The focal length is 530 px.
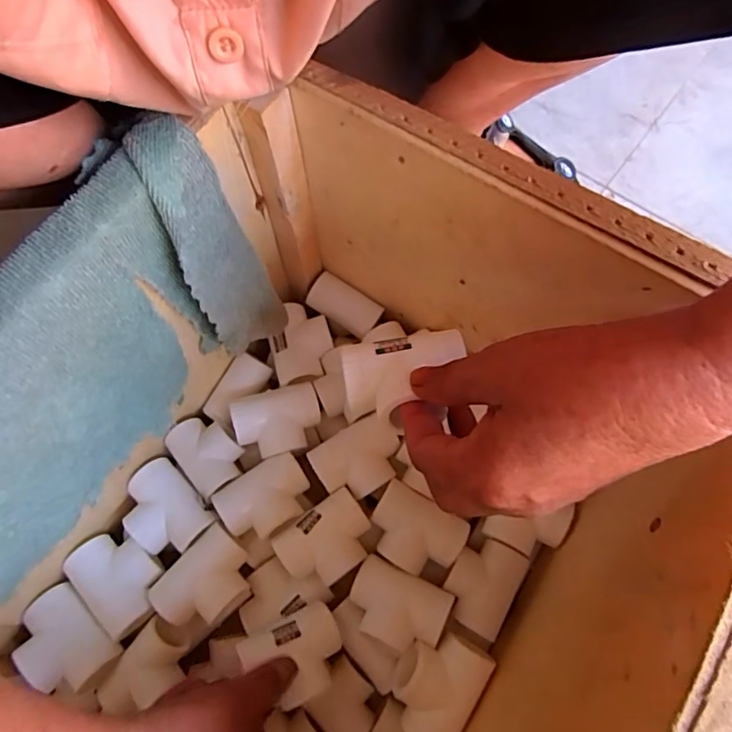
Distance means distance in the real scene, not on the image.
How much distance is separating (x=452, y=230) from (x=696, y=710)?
8.69 inches

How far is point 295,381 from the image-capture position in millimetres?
402

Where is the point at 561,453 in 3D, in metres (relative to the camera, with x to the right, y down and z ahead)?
(0.065, 0.029, 0.176)

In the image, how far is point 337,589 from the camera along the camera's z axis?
14.93 inches

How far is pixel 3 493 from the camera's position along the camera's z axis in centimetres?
26.0

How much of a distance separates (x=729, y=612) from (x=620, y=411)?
0.08 meters

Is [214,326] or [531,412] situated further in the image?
[214,326]

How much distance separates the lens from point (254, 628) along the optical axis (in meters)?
0.37

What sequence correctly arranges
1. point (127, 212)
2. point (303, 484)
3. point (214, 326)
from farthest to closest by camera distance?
1. point (303, 484)
2. point (214, 326)
3. point (127, 212)

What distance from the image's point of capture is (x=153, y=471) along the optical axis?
37.5 centimetres

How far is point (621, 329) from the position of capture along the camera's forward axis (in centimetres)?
16.6

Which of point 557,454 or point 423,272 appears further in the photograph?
point 423,272

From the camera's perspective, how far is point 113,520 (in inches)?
14.86

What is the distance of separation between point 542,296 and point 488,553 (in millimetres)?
181

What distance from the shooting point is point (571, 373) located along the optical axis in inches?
6.74

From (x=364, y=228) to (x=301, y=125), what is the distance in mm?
80

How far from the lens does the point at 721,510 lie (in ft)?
0.66

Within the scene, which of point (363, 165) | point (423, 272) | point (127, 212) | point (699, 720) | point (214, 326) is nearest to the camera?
point (699, 720)

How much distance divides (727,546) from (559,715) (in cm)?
10.8

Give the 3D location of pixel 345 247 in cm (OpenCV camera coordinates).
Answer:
(-1.5, -8.5, 37.6)

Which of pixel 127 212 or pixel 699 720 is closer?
pixel 699 720

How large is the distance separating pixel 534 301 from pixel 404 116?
120 millimetres

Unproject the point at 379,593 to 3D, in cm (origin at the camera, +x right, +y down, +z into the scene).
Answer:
(0.8, 15.1, 34.9)
